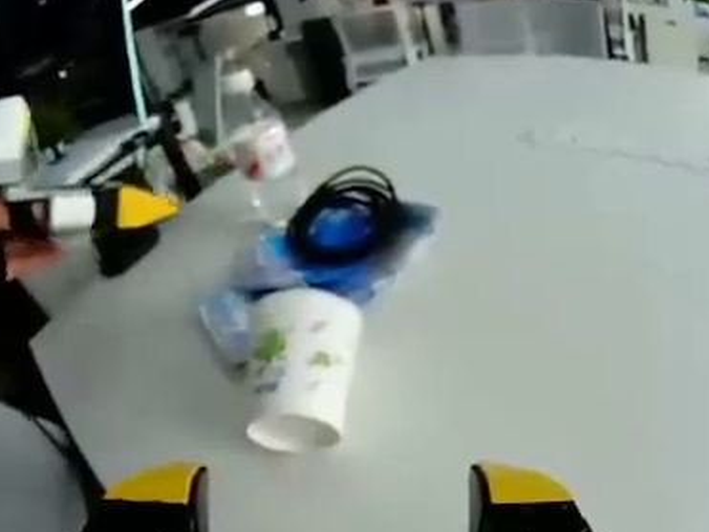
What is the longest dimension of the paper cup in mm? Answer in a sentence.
I'd put the paper cup at 97 mm.

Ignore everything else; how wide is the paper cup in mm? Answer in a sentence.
I'd put it at 58 mm.

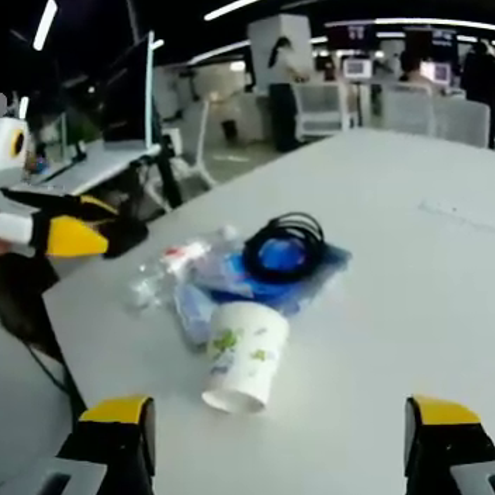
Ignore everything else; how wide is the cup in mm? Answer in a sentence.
I'd put it at 60 mm.

